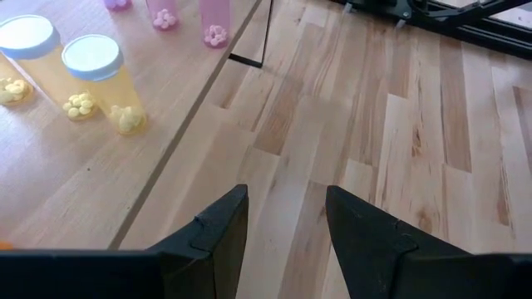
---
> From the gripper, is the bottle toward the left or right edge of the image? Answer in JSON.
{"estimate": "left"}
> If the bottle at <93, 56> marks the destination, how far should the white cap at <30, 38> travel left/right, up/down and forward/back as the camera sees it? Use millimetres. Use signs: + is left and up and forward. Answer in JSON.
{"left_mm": -31, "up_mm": -9, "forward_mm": 0}
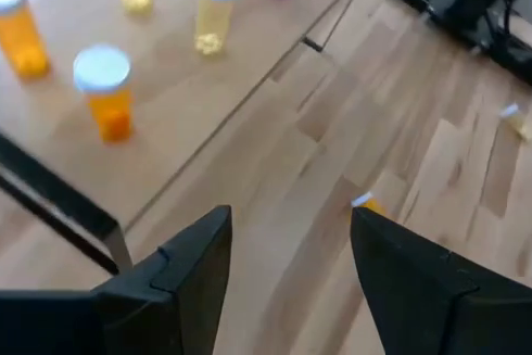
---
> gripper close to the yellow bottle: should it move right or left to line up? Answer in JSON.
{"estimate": "left"}
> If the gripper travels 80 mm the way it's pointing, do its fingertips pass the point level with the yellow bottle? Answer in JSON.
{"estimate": false}
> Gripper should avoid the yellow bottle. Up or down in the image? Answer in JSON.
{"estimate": "down"}
